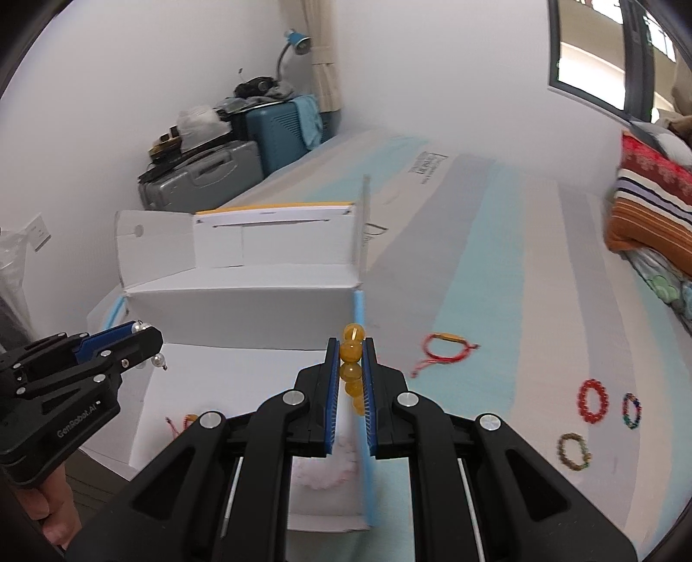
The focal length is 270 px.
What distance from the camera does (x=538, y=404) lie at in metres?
0.27

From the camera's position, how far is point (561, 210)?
68.5cm

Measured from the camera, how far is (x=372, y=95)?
1.03 m

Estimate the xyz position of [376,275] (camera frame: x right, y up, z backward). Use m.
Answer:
(0.041, 0.011, -0.480)

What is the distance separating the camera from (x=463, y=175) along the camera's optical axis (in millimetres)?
839

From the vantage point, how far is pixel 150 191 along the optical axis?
63.0 cm

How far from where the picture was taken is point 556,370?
30.7 cm

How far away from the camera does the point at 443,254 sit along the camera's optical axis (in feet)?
1.74

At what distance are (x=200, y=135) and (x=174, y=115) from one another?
21.2 cm

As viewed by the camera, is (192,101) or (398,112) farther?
(398,112)

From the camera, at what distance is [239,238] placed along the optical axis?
1.618 ft

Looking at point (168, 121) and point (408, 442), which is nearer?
point (408, 442)

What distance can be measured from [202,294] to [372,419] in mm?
287

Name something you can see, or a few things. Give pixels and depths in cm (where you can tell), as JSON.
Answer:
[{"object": "striped sheet", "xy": [498, 303], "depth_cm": 42.2}, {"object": "amber bead bracelet", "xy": [351, 352]}, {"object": "brown bead bracelet", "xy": [574, 451]}, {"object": "red bead bracelet", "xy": [594, 400]}, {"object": "gold bar", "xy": [448, 348], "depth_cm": 35.7}]

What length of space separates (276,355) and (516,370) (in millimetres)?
347

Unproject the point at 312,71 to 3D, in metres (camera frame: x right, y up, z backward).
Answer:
(-0.187, 0.960, -0.922)

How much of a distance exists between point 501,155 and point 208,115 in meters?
1.17

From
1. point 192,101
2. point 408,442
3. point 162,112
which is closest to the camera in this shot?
point 408,442
